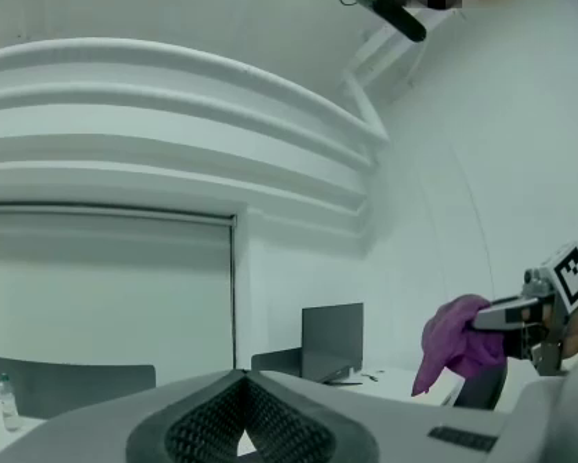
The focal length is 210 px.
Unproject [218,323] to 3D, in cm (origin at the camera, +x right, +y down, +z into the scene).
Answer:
(-38.0, 50.6, 102.3)

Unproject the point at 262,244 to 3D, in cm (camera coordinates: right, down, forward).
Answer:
(-14.0, 6.9, 112.1)

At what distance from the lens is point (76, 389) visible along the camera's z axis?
0.357 meters

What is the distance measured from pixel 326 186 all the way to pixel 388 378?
1314mm

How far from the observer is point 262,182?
1.296 metres

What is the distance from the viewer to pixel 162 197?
0.952 meters

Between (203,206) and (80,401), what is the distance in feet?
3.613

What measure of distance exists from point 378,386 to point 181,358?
108.6 cm

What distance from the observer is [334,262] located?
1.444m

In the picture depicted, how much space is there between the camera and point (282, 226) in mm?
1274

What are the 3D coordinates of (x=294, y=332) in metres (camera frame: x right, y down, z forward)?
(0.046, 0.559, 1.072)

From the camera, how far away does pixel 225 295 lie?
3.629 ft

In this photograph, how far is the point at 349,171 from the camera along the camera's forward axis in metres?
1.729

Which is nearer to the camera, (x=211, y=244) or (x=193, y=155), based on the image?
(x=193, y=155)

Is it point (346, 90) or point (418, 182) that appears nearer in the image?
point (418, 182)

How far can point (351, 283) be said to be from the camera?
1482 mm

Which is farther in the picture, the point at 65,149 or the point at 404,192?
the point at 404,192

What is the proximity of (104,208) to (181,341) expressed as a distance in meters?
0.836

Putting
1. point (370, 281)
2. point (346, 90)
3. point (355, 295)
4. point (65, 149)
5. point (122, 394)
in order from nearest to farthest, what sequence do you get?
1. point (122, 394)
2. point (65, 149)
3. point (355, 295)
4. point (370, 281)
5. point (346, 90)

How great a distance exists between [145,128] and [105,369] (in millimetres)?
1103

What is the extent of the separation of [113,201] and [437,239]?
6.505 feet

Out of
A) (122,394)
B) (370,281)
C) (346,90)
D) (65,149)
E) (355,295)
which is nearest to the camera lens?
(122,394)

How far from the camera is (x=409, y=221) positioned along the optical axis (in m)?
1.500
